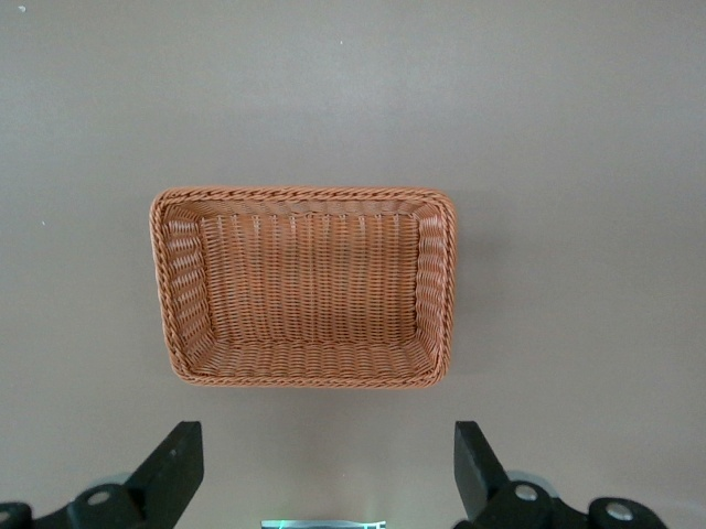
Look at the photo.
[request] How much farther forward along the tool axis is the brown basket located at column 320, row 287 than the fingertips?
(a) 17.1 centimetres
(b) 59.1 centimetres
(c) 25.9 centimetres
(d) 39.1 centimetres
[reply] (d)
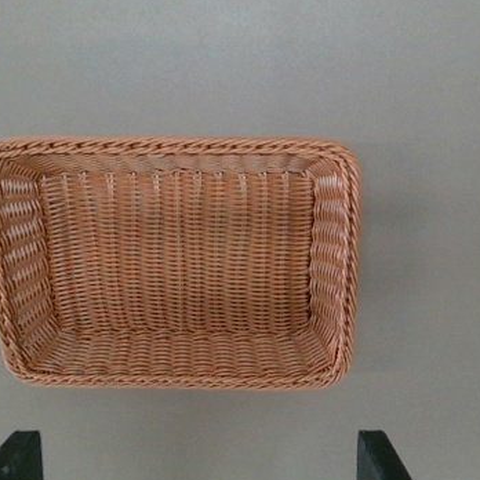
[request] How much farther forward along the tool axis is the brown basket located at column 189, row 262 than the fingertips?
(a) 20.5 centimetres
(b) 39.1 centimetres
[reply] (b)
